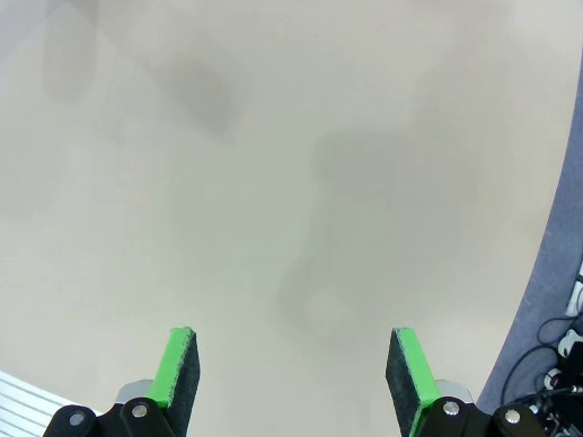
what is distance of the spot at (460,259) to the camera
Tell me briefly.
From where the picture was taken, the spot at (460,259) is about 32.4 cm away.
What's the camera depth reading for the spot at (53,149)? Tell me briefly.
Looking through the camera, the spot at (53,149) is about 30.0 cm away.
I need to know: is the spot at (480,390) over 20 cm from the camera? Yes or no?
Yes.
